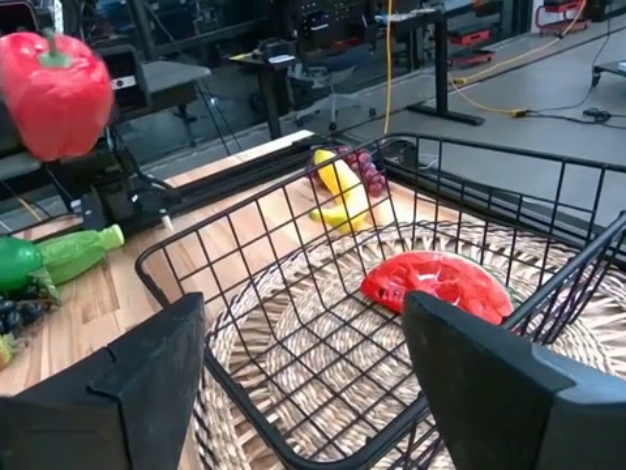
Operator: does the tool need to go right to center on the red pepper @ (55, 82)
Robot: no
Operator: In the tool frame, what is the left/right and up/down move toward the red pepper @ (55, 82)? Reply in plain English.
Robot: Aligning the claw with the red pepper @ (55, 82) in the end effector's frame takes 14.5 centimeters to the left and 5.2 centimeters up.
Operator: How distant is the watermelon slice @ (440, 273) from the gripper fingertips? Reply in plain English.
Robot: The separation between the fingertips and the watermelon slice @ (440, 273) measures 28.8 centimeters.
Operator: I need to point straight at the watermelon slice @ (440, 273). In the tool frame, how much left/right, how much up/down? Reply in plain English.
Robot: To line the gripper up with the watermelon slice @ (440, 273) in its own frame, it should move 13.5 centimeters to the right and 10.3 centimeters down.
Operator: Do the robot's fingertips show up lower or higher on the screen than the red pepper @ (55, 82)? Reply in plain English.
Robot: The robot's fingertips are lower in the photo.
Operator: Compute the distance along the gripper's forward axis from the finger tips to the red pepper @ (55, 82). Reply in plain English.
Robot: Along where the gripper points, the separation between its tips and the red pepper @ (55, 82) is 18.3 centimeters.
